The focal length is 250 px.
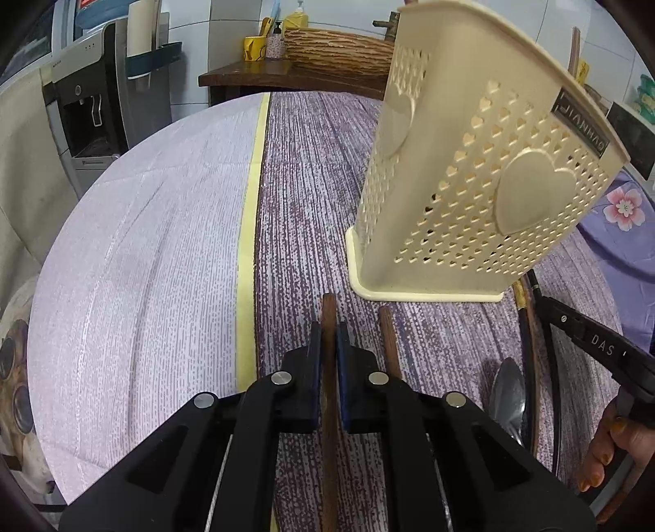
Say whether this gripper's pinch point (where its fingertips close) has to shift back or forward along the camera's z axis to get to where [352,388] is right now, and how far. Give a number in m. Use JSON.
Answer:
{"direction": "back", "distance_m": 0.057}

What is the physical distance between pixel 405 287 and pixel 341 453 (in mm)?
103

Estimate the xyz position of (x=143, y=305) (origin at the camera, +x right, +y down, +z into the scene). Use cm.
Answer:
(-11.3, 2.5, 12.3)

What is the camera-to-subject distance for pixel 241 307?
13.6 cm

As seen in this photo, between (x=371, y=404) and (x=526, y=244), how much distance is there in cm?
12.9

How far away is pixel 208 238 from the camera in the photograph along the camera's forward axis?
16.1cm

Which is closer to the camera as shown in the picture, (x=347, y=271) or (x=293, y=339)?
(x=293, y=339)

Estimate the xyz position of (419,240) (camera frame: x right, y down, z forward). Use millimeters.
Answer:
(44, -12, 114)

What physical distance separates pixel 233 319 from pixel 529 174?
162 millimetres

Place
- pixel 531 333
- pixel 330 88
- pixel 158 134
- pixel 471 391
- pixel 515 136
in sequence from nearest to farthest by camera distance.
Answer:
pixel 515 136
pixel 471 391
pixel 531 333
pixel 158 134
pixel 330 88

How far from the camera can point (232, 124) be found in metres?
0.267

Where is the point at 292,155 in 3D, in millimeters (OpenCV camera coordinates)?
(-35, -111, 238)

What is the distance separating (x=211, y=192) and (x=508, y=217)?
8.21 inches

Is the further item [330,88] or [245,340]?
[330,88]

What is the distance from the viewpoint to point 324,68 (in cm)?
53.9

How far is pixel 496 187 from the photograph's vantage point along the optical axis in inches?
3.28

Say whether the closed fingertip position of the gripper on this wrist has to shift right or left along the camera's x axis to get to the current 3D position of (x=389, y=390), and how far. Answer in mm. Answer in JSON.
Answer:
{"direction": "right", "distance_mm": 20}

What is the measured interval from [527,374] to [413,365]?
0.334ft

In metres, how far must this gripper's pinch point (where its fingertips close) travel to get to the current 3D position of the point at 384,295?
0.044

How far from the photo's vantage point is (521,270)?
0.138 meters

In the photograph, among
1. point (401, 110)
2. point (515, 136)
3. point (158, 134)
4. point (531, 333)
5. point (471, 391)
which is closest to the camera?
point (515, 136)

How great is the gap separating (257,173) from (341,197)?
80 millimetres

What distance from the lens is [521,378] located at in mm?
110

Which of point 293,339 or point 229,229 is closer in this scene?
point 293,339

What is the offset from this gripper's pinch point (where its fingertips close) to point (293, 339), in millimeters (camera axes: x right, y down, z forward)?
(-18, 6, 1)

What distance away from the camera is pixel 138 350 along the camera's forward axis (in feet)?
0.351

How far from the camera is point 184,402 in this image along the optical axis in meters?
0.098
